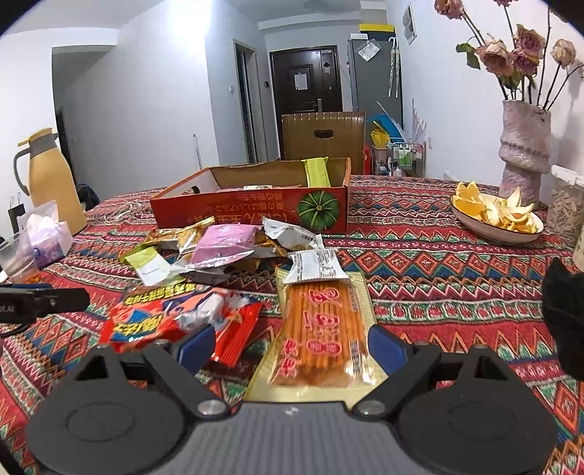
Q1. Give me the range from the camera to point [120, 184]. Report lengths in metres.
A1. 3.14 m or so.

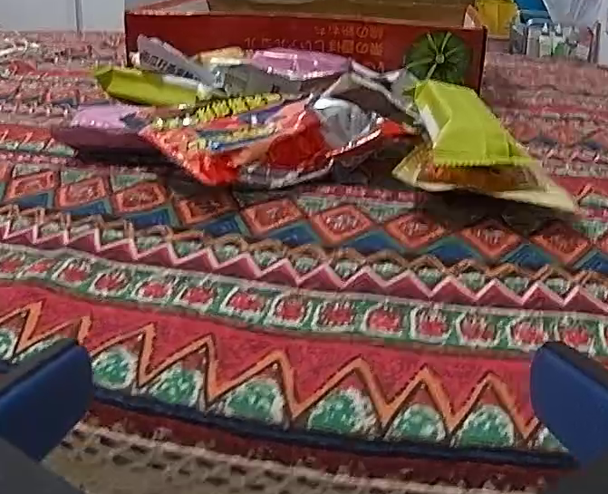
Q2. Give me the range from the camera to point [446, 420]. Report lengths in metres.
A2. 0.20 m or so.

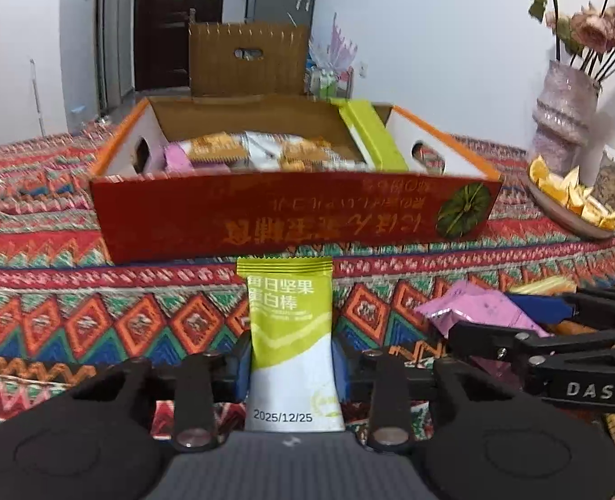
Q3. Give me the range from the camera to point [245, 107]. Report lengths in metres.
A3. 0.38 m or so.

